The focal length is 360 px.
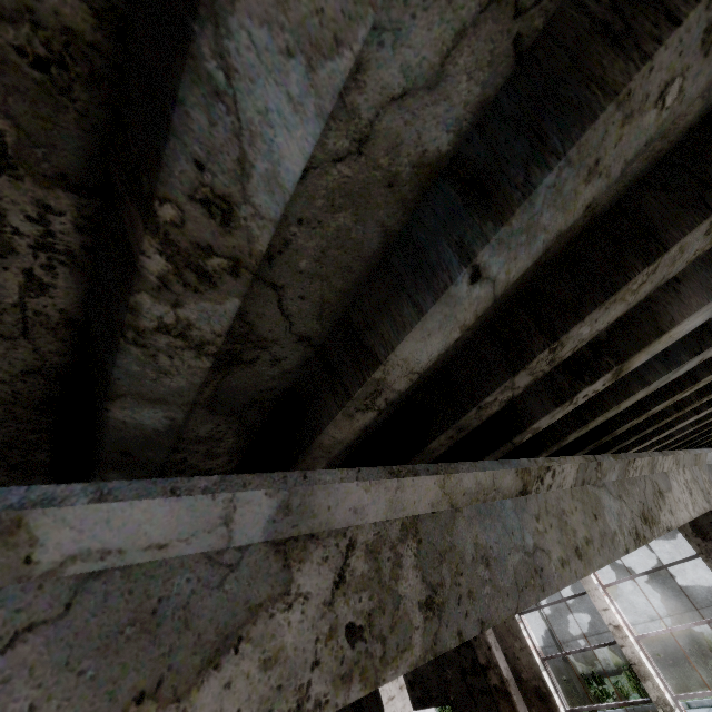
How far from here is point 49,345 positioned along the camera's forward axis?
73 cm

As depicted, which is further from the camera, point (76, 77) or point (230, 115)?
point (76, 77)

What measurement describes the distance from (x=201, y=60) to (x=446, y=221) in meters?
0.49

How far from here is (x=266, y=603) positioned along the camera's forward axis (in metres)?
0.67

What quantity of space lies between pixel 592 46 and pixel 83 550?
1.07 metres

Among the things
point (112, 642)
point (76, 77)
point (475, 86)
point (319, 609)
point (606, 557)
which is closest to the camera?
point (76, 77)

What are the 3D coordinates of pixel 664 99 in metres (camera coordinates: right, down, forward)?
(0.47, -0.39, 0.55)

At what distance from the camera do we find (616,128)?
56 cm

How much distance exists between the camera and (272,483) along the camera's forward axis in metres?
0.71

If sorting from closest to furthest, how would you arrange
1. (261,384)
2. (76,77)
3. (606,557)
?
(76,77)
(261,384)
(606,557)

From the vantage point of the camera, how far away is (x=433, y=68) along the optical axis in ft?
1.86

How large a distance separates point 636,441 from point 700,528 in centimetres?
109

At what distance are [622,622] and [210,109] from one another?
8.96 m

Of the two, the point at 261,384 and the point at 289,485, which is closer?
the point at 289,485

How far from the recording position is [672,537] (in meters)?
13.1

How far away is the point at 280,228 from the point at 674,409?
2.92m

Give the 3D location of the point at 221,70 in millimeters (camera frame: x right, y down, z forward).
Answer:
(-136, -290, 362)

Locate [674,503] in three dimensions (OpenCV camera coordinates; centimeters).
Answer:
(201, 93, 224)

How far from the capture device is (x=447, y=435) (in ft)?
4.46

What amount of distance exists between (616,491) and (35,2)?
2414 mm

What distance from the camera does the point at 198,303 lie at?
0.56 metres

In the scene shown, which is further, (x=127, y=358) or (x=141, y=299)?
(x=127, y=358)

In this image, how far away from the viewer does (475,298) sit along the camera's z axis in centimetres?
77
